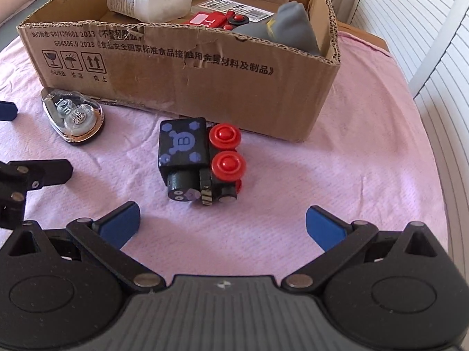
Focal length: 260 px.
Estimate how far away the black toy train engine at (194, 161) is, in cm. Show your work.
Physical size ≈ 4.9 cm
Edge pixels: (158, 161), (245, 161)
Size in the image = 245 − 158 = 87 px
Depth = focal length × physical size ÷ size in the image = 260 × 4.9 ÷ 87 = 14.6 cm
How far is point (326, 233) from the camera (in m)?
0.11
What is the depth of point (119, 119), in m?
0.19
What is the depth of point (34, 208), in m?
0.14
